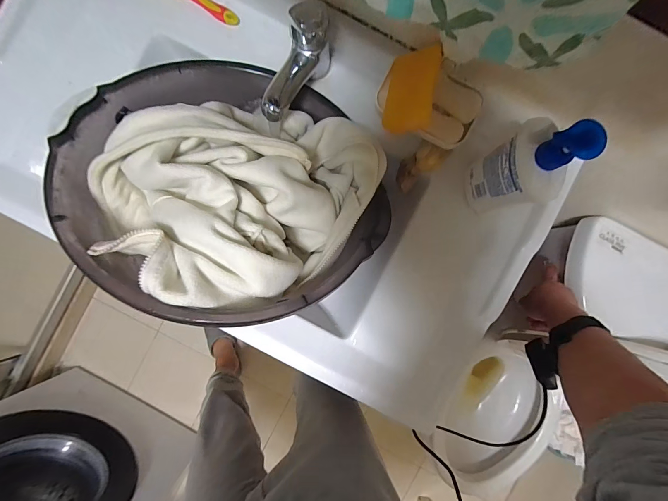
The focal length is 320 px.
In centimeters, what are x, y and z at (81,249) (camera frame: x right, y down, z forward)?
(-24.7, 0.0, 30.8)

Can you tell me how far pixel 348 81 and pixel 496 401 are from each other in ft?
3.38

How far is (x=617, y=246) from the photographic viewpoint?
23.04 inches

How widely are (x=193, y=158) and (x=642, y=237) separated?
74.9cm

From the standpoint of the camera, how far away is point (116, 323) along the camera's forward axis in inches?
48.42

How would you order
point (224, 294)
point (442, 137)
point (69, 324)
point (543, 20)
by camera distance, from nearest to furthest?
point (543, 20), point (224, 294), point (442, 137), point (69, 324)

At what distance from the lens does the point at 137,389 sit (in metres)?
1.27

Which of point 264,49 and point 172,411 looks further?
point 172,411

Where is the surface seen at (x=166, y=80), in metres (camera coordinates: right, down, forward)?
(-0.226, -0.228, 0.432)

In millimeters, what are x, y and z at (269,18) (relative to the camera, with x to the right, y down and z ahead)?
(-97, -348, 489)

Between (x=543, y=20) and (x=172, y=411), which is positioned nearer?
(x=543, y=20)

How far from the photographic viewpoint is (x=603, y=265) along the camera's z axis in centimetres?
58.7

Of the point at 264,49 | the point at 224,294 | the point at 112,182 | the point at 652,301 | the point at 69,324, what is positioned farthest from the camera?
the point at 69,324

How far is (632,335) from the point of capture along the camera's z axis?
0.59 metres

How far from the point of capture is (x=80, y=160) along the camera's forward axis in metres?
0.36

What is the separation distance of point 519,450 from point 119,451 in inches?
48.94

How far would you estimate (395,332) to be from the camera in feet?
1.56

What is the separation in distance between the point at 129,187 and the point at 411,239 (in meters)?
0.39

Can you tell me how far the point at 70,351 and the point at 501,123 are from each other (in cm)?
167.3

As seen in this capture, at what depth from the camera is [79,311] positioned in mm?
1254

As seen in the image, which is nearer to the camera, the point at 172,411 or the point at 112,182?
the point at 112,182

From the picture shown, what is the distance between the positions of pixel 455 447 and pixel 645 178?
2.990 ft

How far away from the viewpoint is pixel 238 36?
1.602 ft
